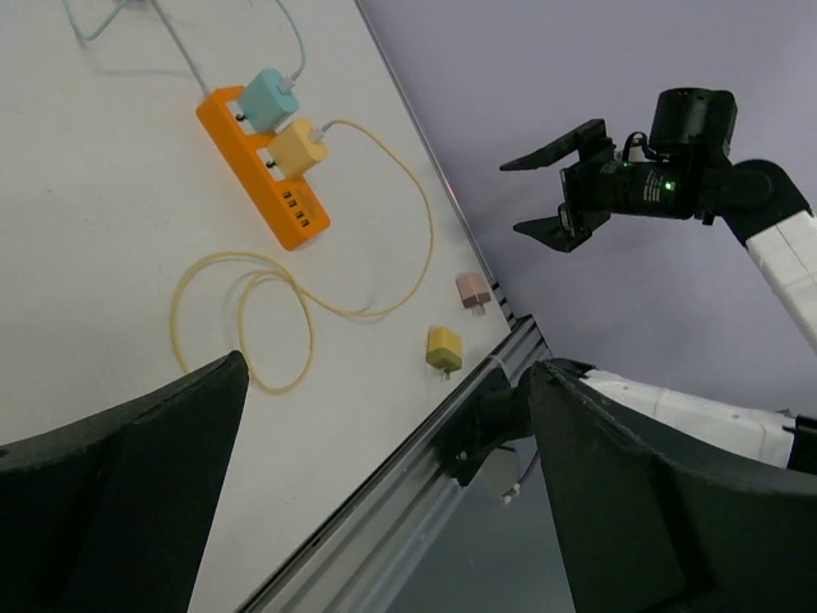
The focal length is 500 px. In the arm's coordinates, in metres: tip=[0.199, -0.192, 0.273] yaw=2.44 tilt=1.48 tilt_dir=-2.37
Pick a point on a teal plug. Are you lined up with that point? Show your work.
Teal plug: pixel (268, 102)
Where the gripper would land, going straight down: (76, 489)
Gap right in the image ≈ 0.027 m
Gap up in the image ≈ 0.333 m
Image right, in the arm's axes = (cos(yaw), sin(yaw)) = (cos(2.44), sin(2.44)) = (-0.764, 0.645)
Image up, in the arm's axes = (-sin(yaw), cos(yaw)) = (-0.645, -0.764)
Move = gap right · image right + gap up · image up = 0.027 · (-0.764, 0.645) + 0.333 · (-0.645, -0.764) = (-0.235, -0.237) m
Goal = tip + move = (0.199, -0.192) + (-0.235, -0.237) = (-0.036, -0.429) m
Length of the move = √((-0.235)² + (-0.237)²) = 0.334 m
Lined up (within 0.02 m)? 0.334 ≥ 0.02, so no
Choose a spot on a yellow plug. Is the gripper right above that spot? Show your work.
Yellow plug: pixel (294, 152)
Where the gripper would land, going straight down: (76, 489)
Gap right in the image ≈ 0.066 m
Gap up in the image ≈ 0.306 m
Image right, in the arm's axes = (cos(yaw), sin(yaw)) = (cos(2.44), sin(2.44)) = (-0.764, 0.645)
Image up, in the arm's axes = (-sin(yaw), cos(yaw)) = (-0.645, -0.764)
Move = gap right · image right + gap up · image up = 0.066 · (-0.764, 0.645) + 0.306 · (-0.645, -0.764) = (-0.248, -0.191) m
Goal = tip + move = (0.199, -0.192) + (-0.248, -0.191) = (-0.049, -0.383) m
Length of the move = √((-0.248)² + (-0.191)²) = 0.313 m
Lined up (within 0.02 m)? 0.313 ≥ 0.02, so no
